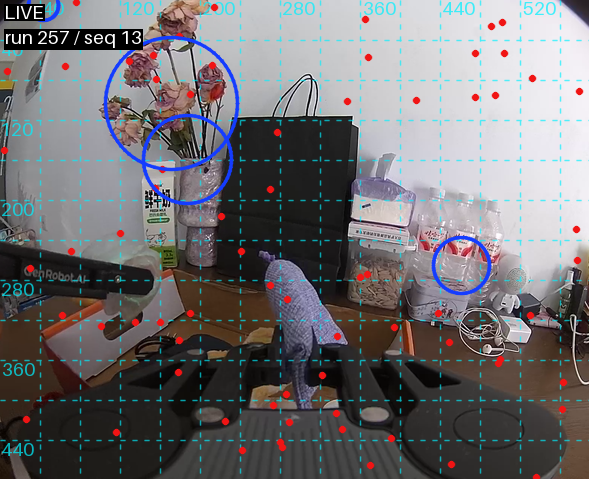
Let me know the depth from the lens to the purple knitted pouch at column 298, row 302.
5.1 in
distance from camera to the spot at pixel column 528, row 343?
13.5 in
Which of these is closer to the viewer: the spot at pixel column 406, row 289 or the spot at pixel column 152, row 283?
the spot at pixel column 152, row 283
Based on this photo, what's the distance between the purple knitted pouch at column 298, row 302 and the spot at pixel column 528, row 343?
19.3 in
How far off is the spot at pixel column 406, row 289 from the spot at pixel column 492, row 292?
8.0 in
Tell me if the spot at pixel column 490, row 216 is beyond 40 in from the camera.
no
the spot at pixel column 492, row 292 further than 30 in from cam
no
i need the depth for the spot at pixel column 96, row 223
34.9 in
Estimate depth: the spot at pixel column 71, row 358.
7.9 in
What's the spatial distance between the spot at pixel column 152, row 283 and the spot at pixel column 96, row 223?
39.6 in
